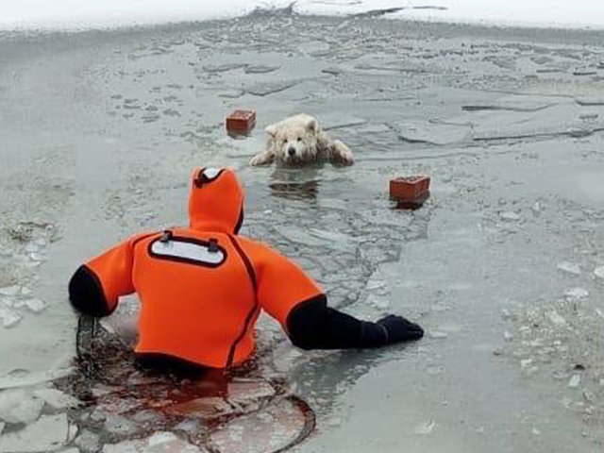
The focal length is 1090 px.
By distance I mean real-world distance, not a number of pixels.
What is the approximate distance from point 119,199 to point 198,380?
2725 mm

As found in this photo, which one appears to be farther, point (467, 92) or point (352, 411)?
point (467, 92)

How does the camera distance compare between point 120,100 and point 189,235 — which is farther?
point 120,100

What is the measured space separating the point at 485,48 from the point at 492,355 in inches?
337

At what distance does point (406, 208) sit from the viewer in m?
6.92

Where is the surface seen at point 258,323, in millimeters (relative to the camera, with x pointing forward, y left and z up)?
(5133, 207, -455)

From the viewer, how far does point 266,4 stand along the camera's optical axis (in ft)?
54.2

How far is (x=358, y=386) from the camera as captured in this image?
4531 mm

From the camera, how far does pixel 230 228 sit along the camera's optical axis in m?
4.75

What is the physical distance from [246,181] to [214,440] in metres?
3.71

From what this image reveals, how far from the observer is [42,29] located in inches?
566

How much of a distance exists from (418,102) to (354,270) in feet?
14.6

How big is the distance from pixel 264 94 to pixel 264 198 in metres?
3.38

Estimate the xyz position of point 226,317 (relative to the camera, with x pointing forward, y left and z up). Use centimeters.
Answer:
(455, 32, -38)

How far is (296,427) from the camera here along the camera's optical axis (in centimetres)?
421

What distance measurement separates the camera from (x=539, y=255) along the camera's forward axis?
237 inches

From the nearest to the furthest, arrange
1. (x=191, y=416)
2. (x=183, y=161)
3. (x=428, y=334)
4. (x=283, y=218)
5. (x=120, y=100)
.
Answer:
(x=191, y=416), (x=428, y=334), (x=283, y=218), (x=183, y=161), (x=120, y=100)

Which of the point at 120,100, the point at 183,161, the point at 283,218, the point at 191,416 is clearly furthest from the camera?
the point at 120,100

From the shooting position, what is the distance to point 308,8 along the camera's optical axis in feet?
51.9

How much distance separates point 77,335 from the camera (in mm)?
4992

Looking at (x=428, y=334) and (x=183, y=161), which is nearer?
(x=428, y=334)

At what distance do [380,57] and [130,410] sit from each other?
27.9 ft

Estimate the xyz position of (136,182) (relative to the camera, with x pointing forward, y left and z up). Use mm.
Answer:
(7449, 1132, 300)
